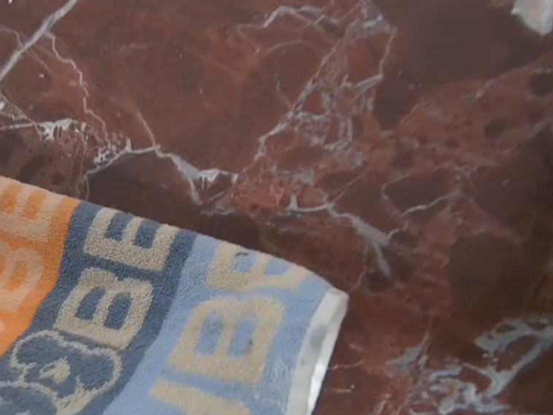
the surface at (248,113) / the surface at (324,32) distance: 2 inches
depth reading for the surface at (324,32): 10 inches
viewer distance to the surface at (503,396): 8 inches
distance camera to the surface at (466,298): 9 inches
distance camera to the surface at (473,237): 9 inches
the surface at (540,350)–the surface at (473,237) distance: 2 inches
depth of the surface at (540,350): 8 inches
